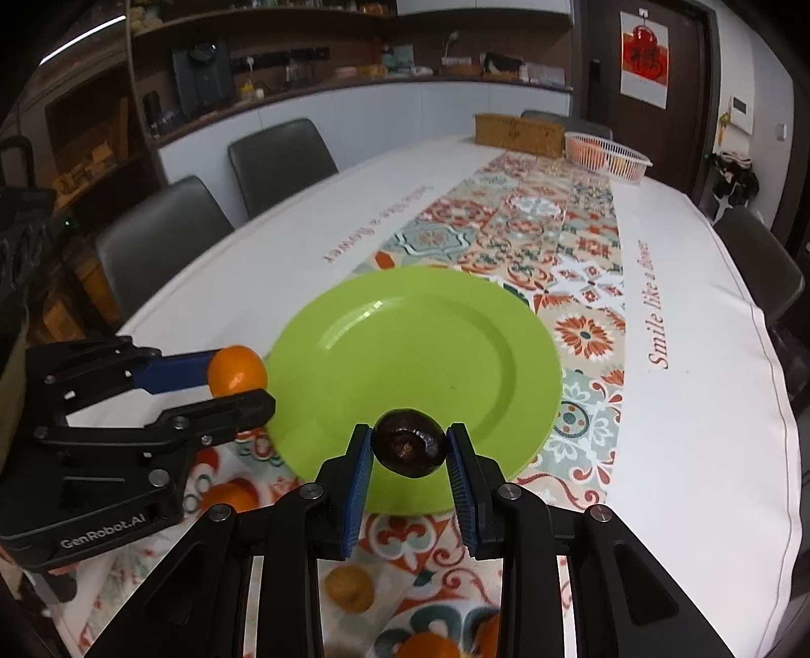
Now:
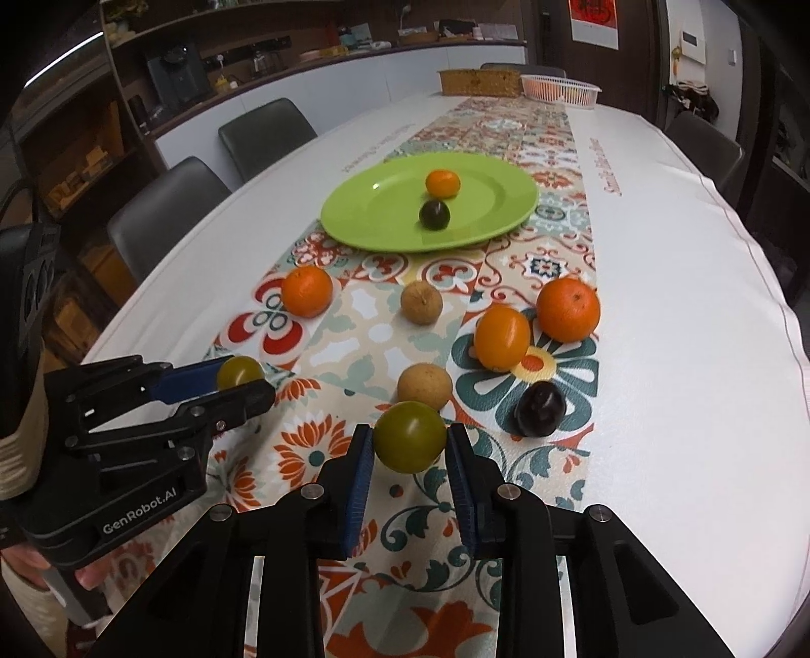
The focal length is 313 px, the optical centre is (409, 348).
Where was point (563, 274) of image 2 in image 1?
hidden
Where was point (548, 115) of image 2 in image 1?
[591, 193]
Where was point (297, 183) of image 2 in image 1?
[273, 262]
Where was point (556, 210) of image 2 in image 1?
[578, 413]
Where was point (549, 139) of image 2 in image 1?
[591, 243]
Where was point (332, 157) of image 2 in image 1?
[324, 226]
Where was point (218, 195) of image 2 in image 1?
[216, 228]
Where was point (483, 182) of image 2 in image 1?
[491, 343]
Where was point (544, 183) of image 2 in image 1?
[575, 346]
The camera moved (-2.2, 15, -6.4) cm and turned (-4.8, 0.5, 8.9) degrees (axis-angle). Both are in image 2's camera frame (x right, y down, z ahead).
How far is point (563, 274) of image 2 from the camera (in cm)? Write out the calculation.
Match in image 1: hidden, so can't triangulate
Depth ≈ 21.5 cm
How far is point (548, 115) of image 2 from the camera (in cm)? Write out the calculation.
Match in image 1: (591, 193)
Lens distortion: too large to triangulate
Depth ≈ 53.9 cm
